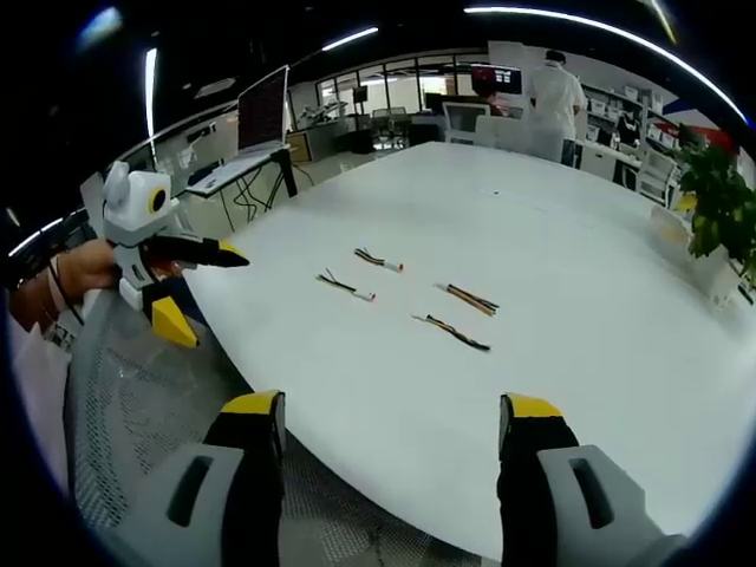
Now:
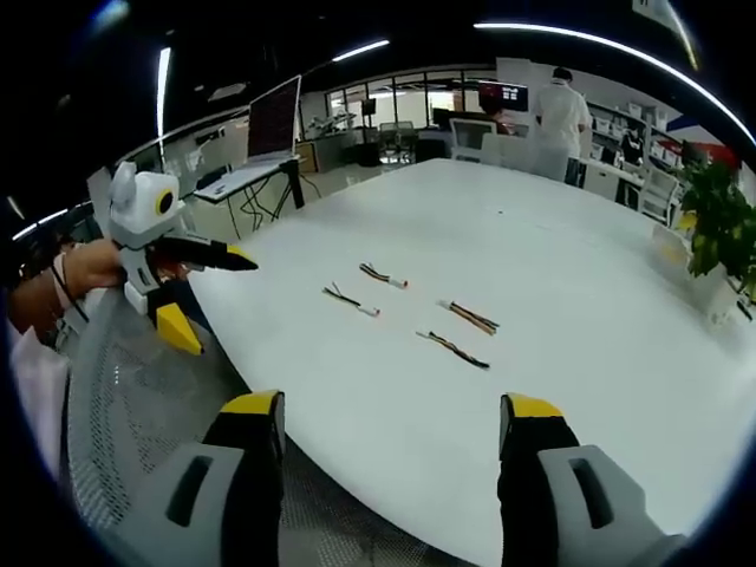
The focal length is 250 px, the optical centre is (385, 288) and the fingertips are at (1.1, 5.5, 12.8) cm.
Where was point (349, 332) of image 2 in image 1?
[344, 319]
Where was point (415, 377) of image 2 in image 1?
[413, 362]
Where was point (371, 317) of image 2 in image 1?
[367, 302]
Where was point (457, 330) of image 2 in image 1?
[456, 312]
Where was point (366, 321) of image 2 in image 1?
[362, 307]
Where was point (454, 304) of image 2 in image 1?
[451, 286]
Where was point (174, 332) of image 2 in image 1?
[169, 326]
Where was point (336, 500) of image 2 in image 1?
[337, 489]
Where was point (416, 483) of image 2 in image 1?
[416, 472]
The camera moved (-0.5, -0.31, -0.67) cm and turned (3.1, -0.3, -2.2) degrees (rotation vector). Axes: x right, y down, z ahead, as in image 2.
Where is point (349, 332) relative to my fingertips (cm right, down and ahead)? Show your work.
Match in image 1: (344, 319)
Lens distortion: small
With the camera's turn undone = (344, 319) rotated by (-3.1, 0.3, 2.2) degrees = (344, 331)
Parallax in x = 344 - 349 = -5 px, too small to triangulate
Depth by eye ~ 29.3 cm
Right of the camera ~ -4.3 cm
Down from the camera ~ 5.3 cm
From the fingertips = (right, down, depth) - fingertips = (-4.3, 5.3, 29.3) - (1.1, 5.5, 12.8) = (-5.4, -0.2, 16.5) cm
Between the fingers? no
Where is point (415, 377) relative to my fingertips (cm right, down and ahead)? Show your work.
Match in image 1: (413, 362)
Lens distortion: small
With the camera's turn undone = (413, 362) rotated by (-3.1, 0.3, 2.2) degrees = (412, 378)
Parallax in x = 412 - 415 = -3 px, too small to triangulate
Depth by eye ~ 23.7 cm
Right of the camera ~ 3.0 cm
Down from the camera ~ 8.9 cm
From the fingertips = (right, down, depth) - fingertips = (3.0, 8.9, 23.7) - (1.1, 5.5, 12.8) = (1.9, 3.4, 10.9) cm
Between the fingers? no
